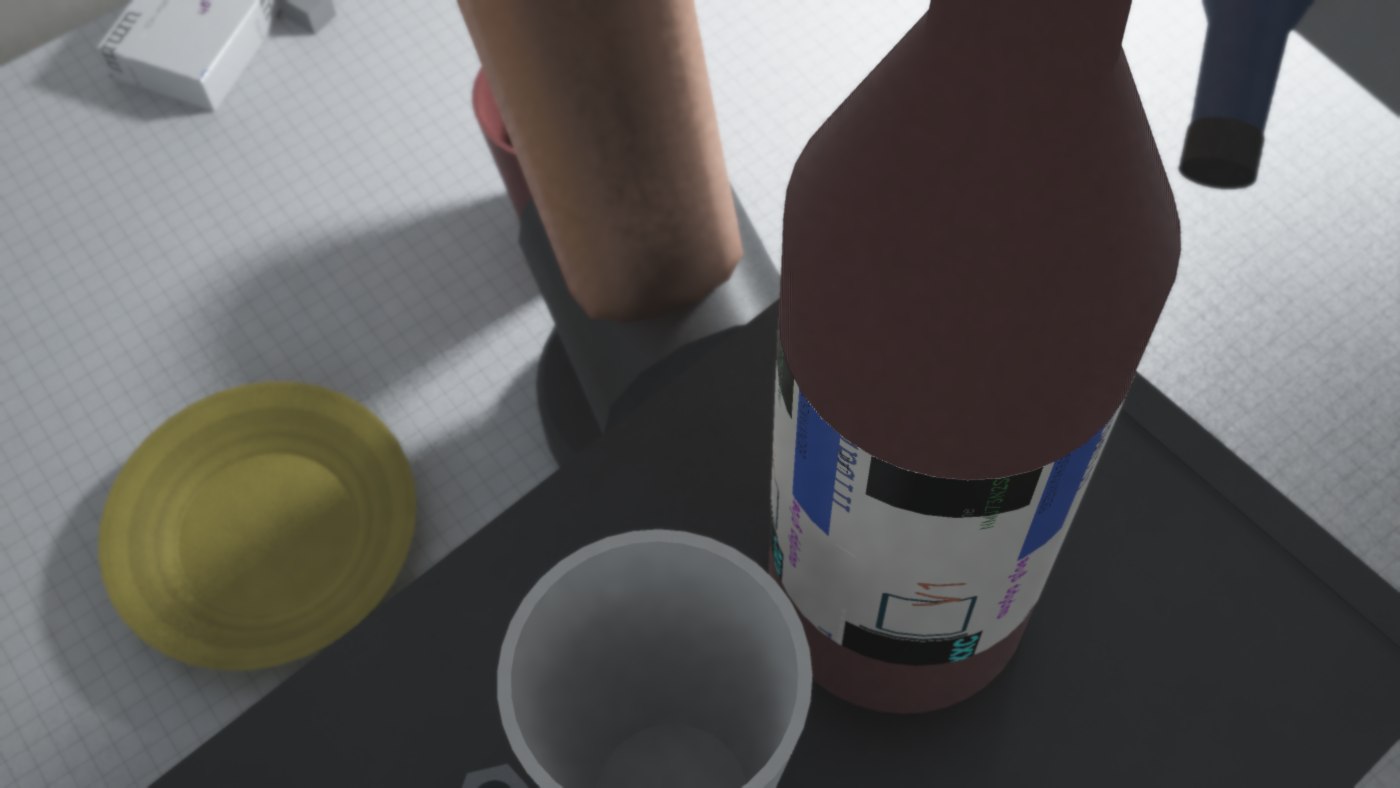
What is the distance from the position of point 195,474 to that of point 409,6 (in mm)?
334

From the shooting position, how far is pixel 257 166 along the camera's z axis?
0.938 meters

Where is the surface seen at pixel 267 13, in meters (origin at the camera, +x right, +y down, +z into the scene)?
(-0.262, -0.231, 0.978)

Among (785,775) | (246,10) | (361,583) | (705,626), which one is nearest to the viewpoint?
(705,626)

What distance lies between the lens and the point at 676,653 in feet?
1.353

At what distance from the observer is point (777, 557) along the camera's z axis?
42.6 centimetres

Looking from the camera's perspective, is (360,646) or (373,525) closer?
(360,646)

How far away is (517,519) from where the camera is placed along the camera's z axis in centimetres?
48.6

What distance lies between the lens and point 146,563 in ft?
2.641

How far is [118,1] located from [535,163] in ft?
3.119

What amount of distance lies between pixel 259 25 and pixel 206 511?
319 mm

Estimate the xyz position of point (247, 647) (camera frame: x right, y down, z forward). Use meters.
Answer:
(-0.218, 0.122, 0.779)

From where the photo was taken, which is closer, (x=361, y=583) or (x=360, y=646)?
(x=360, y=646)

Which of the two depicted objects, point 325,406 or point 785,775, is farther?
point 325,406

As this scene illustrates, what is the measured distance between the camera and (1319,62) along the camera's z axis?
3.145 ft

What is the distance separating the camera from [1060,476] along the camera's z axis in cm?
33.4

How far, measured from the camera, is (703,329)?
68.9cm

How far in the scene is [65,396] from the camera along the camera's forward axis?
0.866 m

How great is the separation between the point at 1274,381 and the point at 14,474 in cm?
66.5

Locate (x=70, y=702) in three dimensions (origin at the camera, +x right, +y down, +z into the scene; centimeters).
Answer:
(-30.5, 15.0, 78.3)

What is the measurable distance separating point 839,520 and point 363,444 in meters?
0.513

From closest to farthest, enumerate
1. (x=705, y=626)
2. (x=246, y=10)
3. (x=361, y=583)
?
(x=705, y=626) → (x=361, y=583) → (x=246, y=10)

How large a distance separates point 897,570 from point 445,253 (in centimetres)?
58.2
